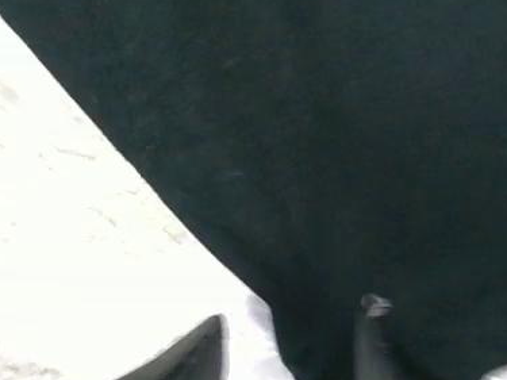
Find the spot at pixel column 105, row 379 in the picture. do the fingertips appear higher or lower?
higher
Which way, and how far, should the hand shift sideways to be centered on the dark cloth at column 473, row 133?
right by 4.5 centimetres
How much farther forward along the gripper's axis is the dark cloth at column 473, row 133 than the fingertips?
2.5 centimetres
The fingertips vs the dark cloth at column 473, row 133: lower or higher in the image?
lower
